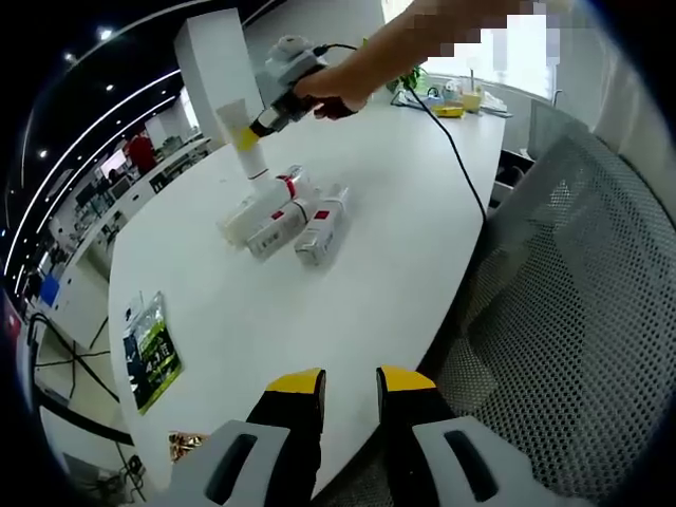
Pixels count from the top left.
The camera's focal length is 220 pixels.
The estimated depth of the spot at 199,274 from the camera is 27 cm.
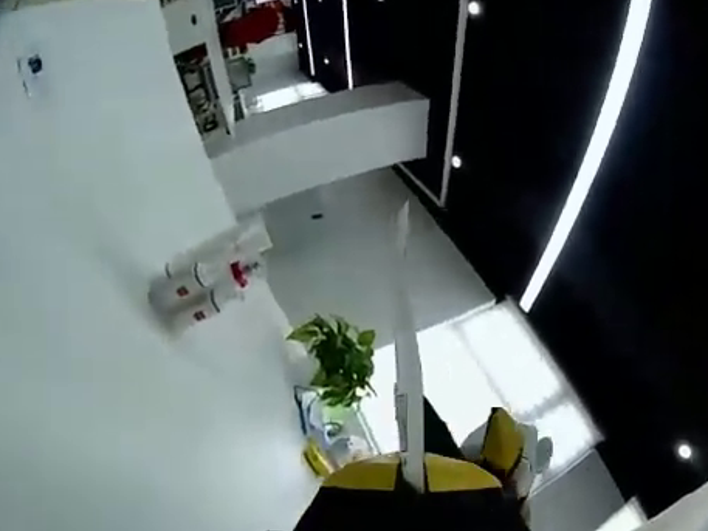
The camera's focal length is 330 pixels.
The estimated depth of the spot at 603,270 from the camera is 202 cm.
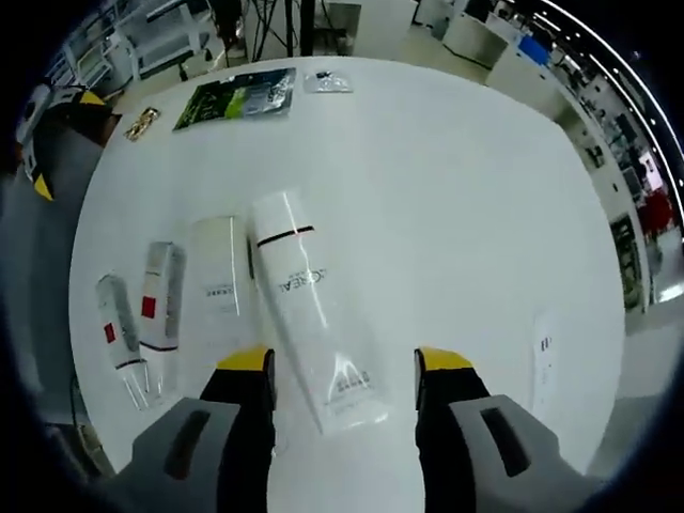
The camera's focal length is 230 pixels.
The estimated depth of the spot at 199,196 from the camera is 17 cm.
